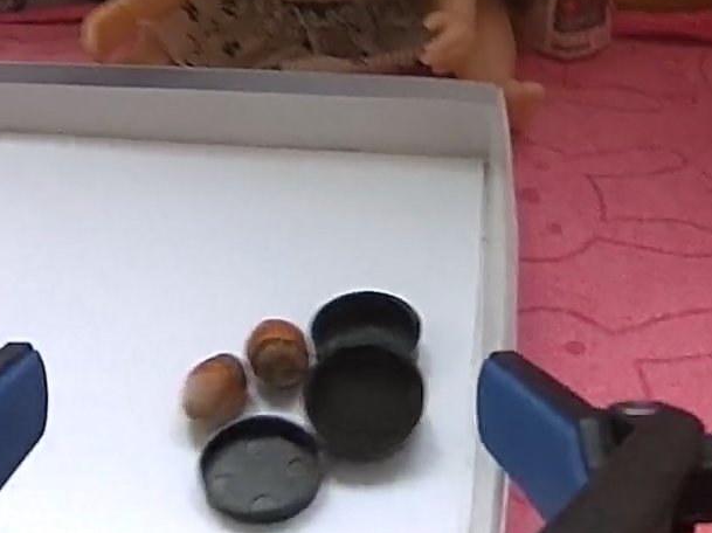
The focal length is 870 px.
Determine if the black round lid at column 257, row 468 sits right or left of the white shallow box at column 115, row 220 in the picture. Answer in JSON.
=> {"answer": "right"}
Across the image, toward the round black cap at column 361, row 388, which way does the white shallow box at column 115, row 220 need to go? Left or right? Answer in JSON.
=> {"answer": "right"}
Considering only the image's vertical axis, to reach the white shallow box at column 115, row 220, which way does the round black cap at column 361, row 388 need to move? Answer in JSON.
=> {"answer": "up"}
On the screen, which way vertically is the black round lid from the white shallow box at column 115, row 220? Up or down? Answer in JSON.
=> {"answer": "down"}
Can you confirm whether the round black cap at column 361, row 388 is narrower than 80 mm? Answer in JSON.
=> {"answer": true}
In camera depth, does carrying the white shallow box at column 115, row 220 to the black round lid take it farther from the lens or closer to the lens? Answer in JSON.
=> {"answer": "closer"}
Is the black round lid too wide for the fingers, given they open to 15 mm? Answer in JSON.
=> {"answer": true}
